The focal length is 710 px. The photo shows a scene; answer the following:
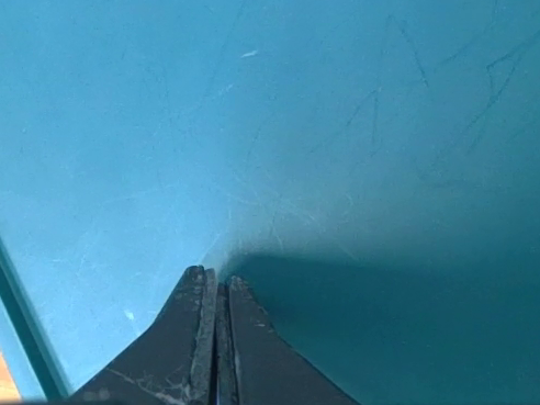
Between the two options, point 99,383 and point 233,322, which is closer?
point 99,383

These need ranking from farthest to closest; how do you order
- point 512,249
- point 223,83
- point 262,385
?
1. point 223,83
2. point 512,249
3. point 262,385

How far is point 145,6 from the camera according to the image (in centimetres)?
15.6

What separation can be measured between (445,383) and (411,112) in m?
0.051

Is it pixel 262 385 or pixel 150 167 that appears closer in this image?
pixel 262 385

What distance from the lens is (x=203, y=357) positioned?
96 millimetres

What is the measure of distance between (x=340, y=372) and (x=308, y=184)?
38 millimetres

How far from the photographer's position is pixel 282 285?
0.480 feet

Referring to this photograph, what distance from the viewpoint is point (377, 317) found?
0.455 ft

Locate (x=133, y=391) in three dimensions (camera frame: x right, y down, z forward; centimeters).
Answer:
(-1.6, 2.2, 8.3)

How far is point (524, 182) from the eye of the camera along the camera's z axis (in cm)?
12.7

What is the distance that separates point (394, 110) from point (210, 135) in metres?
0.040

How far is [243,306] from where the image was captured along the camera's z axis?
118 mm

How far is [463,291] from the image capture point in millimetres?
132

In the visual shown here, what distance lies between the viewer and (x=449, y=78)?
13.2cm

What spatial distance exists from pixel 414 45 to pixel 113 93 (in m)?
0.068

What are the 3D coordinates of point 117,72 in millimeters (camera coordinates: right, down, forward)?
(-35, -29, 159)

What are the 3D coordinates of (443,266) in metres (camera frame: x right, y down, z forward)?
(0.032, 0.012, 0.133)

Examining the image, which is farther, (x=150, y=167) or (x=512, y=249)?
(x=150, y=167)

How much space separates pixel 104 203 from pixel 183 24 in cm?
4.4

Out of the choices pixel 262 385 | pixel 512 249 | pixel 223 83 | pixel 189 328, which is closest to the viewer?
pixel 262 385

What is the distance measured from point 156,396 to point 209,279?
0.056 m

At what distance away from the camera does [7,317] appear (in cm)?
17.0
